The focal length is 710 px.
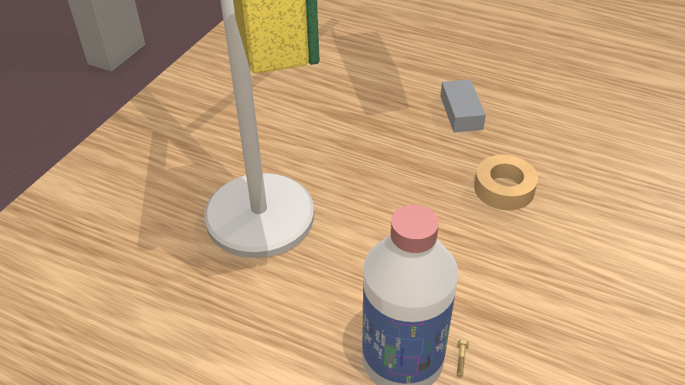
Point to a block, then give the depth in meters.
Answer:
[462, 105], 0.752 meters

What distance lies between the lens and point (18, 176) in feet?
6.67

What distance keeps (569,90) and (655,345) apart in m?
0.34

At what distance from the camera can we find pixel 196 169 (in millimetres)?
716

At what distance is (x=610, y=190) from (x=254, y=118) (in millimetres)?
355

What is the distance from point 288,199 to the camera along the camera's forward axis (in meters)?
0.66

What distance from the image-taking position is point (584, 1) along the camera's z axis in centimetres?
94.3

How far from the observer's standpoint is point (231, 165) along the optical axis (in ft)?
2.36

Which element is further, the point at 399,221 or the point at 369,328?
the point at 369,328

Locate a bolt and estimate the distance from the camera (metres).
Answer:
[462, 354], 0.551 metres

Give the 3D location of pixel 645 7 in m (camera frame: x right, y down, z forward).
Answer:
(0.400, -0.244, 0.931)

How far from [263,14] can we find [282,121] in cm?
39.2

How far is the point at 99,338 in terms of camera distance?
22.54 inches

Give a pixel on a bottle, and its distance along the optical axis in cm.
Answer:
[407,301], 45.7 cm

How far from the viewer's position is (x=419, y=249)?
1.455 ft

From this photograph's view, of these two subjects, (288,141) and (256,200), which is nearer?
(256,200)

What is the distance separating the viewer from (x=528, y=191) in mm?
661

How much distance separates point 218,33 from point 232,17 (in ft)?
1.32

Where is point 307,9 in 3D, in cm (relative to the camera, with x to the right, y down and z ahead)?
(-1.9, -9.9, 38.3)

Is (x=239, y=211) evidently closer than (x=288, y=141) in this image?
Yes
